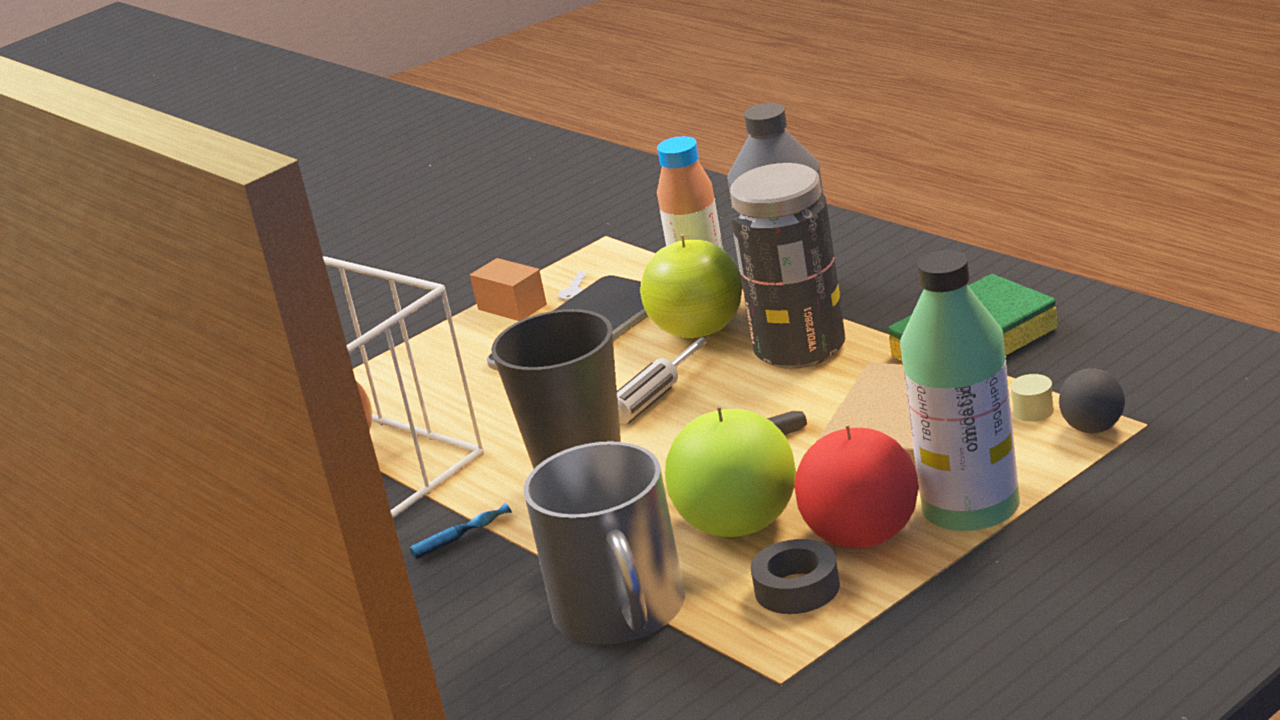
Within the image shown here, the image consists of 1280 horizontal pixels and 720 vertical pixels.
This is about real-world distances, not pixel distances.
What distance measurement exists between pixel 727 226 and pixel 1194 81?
6.398ft

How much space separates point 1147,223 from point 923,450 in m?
1.886

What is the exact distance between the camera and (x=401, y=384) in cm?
147.4

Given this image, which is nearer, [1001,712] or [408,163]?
[1001,712]

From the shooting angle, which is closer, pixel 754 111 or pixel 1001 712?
pixel 1001 712

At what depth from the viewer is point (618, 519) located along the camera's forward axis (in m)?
1.284

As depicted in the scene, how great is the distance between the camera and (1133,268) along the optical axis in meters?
3.025

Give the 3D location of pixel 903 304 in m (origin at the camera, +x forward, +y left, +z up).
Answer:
(1.645, -0.199, 0.042)

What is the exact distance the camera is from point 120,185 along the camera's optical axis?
737 mm

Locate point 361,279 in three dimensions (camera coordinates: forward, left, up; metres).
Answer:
(1.850, 0.236, 0.068)

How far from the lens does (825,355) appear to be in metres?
1.576

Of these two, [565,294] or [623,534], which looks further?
[565,294]

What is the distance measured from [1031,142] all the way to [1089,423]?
2094 millimetres

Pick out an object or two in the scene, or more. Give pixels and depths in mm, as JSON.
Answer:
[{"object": "mug", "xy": [606, 551], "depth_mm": 1291}, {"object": "cylinder", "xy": [1032, 398], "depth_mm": 1455}]

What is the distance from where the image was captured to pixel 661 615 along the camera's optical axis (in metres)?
1.326

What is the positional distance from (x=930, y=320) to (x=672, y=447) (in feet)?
0.624

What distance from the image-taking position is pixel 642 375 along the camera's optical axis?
1.567 meters

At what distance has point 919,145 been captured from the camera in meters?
3.513
